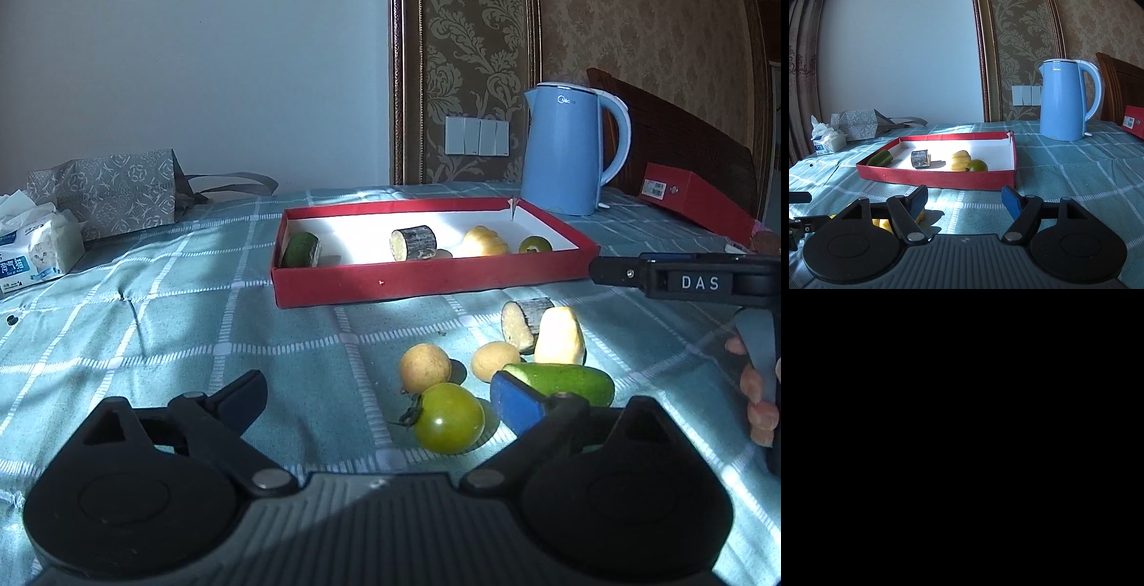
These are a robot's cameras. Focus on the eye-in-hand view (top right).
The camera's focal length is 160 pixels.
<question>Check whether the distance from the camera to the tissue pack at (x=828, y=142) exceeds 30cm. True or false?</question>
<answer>True</answer>
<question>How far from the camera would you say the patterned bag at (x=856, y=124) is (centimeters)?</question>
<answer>58.7cm</answer>
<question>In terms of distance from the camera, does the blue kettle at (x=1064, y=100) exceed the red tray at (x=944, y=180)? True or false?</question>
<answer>True</answer>
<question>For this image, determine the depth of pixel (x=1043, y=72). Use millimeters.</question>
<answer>425mm</answer>
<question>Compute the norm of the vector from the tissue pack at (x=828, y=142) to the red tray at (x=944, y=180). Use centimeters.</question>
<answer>54.2cm</answer>
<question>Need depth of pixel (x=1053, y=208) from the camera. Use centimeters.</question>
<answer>8.2cm</answer>
